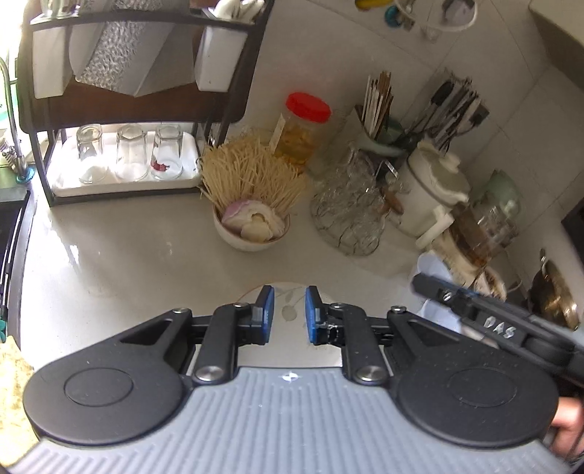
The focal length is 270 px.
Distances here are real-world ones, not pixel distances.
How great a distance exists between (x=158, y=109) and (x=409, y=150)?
57.3 cm

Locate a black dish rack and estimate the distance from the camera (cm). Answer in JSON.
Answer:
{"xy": [120, 109], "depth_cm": 31.9}

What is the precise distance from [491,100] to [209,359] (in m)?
1.117

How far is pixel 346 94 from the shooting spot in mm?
562

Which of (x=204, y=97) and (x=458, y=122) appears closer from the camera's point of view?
(x=204, y=97)

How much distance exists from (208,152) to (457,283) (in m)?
0.598

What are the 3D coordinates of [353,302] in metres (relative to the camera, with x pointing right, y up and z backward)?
(0.106, -0.126, -0.450)

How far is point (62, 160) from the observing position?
33.7 centimetres

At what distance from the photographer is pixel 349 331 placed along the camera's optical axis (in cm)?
8.4

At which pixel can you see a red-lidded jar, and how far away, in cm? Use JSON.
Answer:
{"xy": [301, 128], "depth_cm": 50.5}

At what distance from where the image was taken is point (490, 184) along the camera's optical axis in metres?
0.806

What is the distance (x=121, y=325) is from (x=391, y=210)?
0.434m

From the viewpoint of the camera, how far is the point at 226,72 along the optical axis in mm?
305

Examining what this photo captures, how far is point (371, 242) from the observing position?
1.841 feet

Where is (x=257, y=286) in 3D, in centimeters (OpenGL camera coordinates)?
(-4.9, -8.5, -39.7)

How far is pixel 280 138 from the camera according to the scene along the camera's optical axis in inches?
20.92

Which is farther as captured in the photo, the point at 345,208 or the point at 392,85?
the point at 392,85

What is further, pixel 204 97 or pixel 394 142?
pixel 394 142

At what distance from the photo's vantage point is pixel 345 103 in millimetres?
583
